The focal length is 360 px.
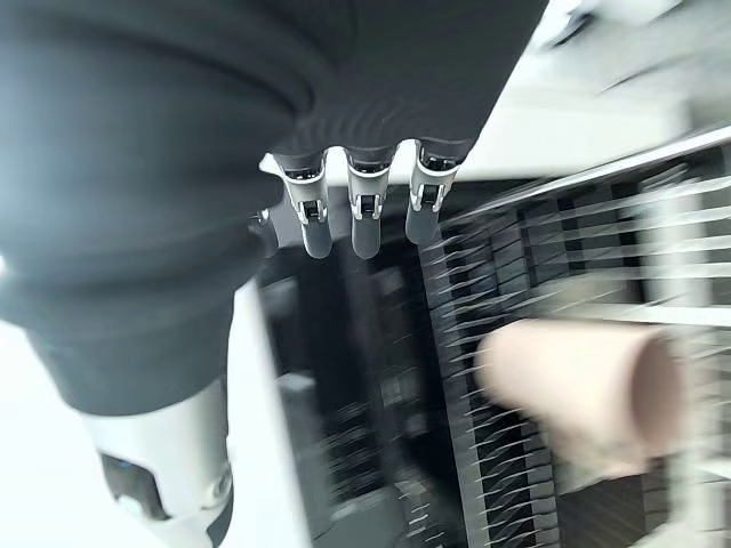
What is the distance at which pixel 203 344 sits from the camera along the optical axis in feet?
0.208

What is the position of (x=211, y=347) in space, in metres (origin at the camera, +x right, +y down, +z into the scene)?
(-0.025, 0.010, 0.066)

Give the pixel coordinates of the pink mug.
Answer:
[577,394]

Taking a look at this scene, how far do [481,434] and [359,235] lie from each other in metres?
0.332

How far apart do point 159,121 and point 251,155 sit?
0.014 meters

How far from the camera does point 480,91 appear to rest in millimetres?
73

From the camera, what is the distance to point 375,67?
6.1cm

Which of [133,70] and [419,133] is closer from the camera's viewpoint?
[133,70]

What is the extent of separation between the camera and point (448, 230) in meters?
0.378

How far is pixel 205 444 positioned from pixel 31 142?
5.8cm

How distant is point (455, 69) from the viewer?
0.066 m

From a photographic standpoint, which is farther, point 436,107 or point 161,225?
point 436,107

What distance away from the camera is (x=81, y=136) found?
4.1cm

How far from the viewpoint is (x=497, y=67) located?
0.222 ft

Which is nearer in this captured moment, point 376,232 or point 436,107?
point 436,107

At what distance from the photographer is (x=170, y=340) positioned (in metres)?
0.058

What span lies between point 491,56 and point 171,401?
0.084 metres

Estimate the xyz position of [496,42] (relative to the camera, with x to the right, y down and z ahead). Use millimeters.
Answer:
(26, -43, 62)
